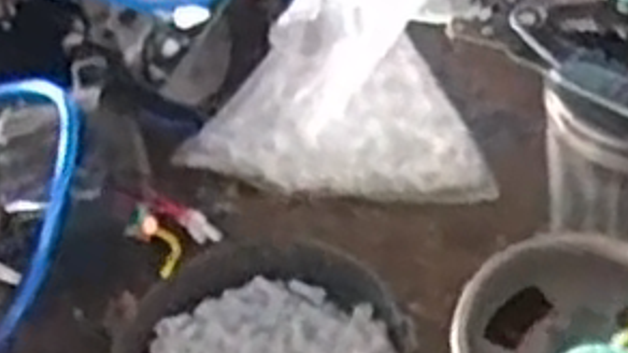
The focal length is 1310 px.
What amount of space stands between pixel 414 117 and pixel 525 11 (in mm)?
194

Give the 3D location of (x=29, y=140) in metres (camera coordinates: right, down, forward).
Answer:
(-0.147, -0.019, 0.693)

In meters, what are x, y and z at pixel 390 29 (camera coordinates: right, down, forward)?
(0.041, -0.079, 0.703)

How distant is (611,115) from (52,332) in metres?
0.34

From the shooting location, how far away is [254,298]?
687 mm

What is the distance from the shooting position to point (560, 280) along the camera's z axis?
0.49 meters

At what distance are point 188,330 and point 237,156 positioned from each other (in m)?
0.12

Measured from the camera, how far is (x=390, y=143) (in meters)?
0.73

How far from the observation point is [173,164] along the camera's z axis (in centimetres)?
75.4

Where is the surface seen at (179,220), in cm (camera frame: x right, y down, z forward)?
(-7.4, 2.4, 74.0)

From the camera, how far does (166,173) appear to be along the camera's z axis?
75.2cm

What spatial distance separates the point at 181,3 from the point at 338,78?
93mm

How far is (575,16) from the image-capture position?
551 mm

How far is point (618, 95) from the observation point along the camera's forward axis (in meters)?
0.51

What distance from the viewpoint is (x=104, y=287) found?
28.67 inches

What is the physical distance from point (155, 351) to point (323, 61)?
0.612ft

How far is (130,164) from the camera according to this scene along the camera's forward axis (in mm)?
739

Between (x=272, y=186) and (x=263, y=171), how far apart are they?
0.033ft
